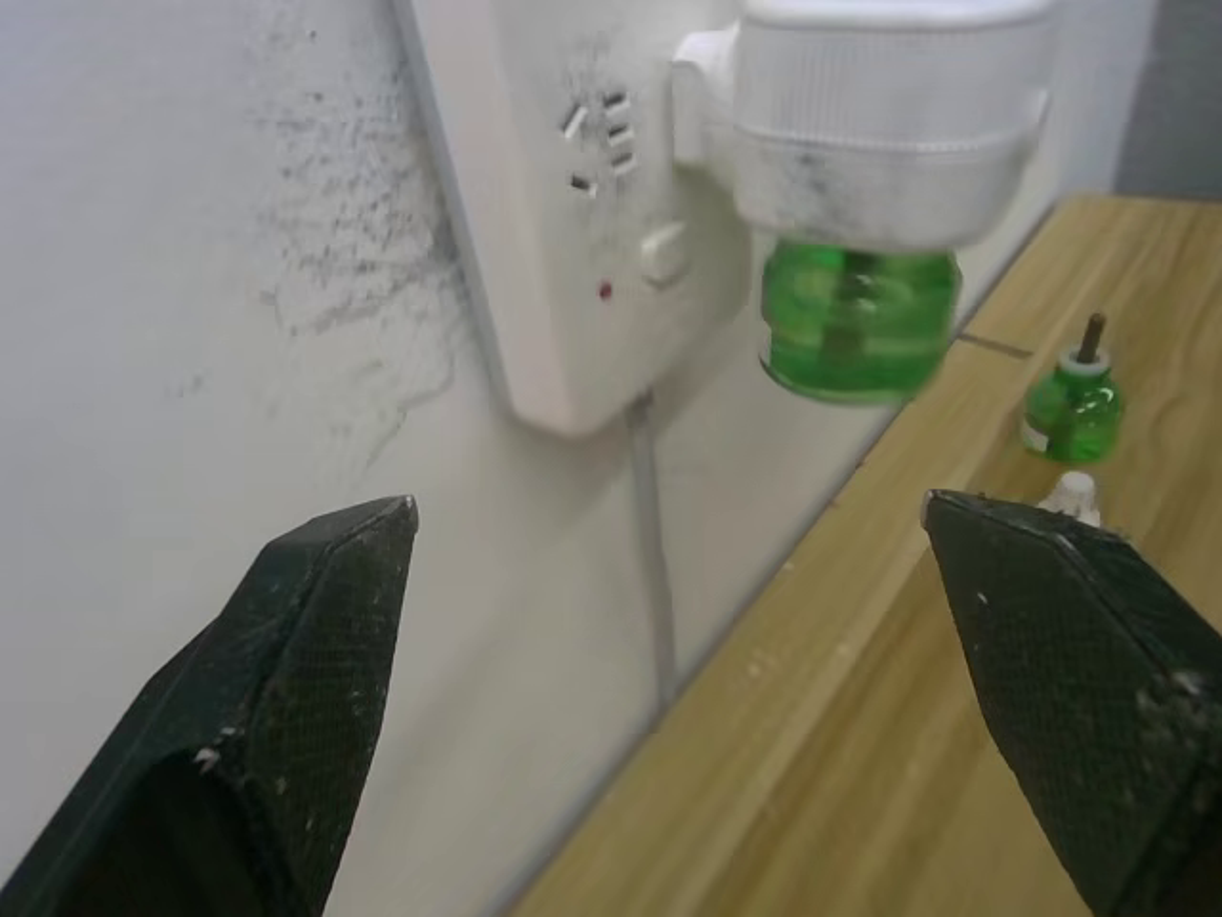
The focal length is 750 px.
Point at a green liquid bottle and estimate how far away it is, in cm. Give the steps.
Pixel: (856, 318)
Opposite edges: (765, 319), (950, 332)
Apparent span = √((950 − 765)² + (332 − 319)²) = 185 px
Real span ≈ 4.4 cm
Distance = focal length × real span / apparent span = 750 × 4.4 / 185 = 17.8 cm
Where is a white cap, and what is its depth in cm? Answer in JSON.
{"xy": [1070, 495], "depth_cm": 35.0}
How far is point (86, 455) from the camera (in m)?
0.12
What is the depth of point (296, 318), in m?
0.15
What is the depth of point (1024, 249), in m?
0.57
